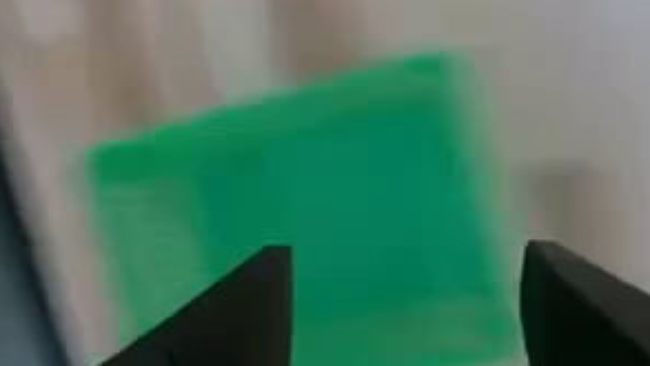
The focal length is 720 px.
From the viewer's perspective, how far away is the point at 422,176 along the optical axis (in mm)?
312

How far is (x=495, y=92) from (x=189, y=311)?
239 mm

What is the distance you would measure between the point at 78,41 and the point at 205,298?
28.7cm

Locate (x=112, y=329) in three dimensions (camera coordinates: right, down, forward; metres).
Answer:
(-0.106, 0.072, 0.363)

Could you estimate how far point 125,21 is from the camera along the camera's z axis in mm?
335

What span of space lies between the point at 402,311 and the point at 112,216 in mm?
144

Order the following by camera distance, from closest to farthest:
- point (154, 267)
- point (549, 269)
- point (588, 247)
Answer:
point (549, 269), point (588, 247), point (154, 267)

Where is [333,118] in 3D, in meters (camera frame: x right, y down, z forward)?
(0.004, -0.029, 0.318)

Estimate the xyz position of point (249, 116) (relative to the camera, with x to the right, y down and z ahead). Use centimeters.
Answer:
(-3.4, -3.0, 32.7)

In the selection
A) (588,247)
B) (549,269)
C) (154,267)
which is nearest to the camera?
(549,269)

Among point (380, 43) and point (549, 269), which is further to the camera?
point (380, 43)

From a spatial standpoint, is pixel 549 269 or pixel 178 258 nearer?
pixel 549 269

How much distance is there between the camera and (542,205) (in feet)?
0.99

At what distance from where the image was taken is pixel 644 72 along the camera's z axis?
0.930ft

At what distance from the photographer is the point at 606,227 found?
11.70 inches

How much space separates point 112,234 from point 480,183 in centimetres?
17.5

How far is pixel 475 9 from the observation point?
0.30 meters

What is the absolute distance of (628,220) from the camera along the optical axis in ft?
0.97

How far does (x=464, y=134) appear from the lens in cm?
30.5

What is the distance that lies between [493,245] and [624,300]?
0.23 metres

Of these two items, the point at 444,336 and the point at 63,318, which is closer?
the point at 444,336

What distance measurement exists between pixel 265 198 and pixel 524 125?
0.391ft

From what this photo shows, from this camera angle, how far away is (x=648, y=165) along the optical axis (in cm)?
28.9
